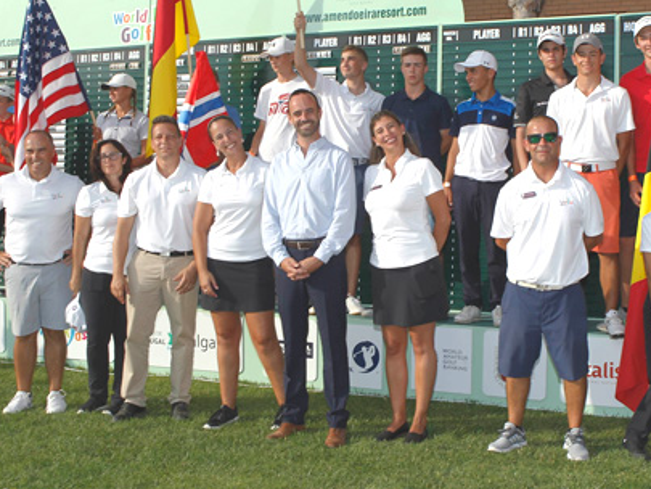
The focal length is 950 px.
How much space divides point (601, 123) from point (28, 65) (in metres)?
5.18

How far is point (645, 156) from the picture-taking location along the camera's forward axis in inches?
269

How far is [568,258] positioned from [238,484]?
7.27 feet

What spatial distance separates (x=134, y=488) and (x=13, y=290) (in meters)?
2.33

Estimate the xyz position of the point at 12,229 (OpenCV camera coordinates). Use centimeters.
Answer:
(-221, -11, 691)

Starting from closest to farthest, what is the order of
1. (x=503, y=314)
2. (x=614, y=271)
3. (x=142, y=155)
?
(x=503, y=314) → (x=614, y=271) → (x=142, y=155)

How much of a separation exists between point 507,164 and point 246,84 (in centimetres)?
308

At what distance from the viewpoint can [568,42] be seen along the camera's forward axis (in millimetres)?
7831

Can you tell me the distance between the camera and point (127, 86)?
345 inches

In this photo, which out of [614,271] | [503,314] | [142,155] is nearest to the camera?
[503,314]

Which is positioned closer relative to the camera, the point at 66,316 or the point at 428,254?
the point at 428,254

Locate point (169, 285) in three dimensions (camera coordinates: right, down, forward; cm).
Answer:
(-105, 28, 651)

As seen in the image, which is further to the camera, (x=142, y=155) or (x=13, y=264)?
(x=142, y=155)

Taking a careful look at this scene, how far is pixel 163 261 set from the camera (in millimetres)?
6484

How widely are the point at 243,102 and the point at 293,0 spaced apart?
3.50 feet

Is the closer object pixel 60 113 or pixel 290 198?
pixel 290 198

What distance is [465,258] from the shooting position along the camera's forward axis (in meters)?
7.36

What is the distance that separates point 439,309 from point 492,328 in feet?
4.43

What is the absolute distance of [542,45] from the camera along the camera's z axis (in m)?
6.87

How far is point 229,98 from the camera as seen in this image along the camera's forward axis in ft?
30.6

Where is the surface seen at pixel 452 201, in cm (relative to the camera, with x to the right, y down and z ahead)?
(99, -33, 737)

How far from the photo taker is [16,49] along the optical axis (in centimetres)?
1055

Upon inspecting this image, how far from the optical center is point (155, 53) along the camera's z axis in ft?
28.2
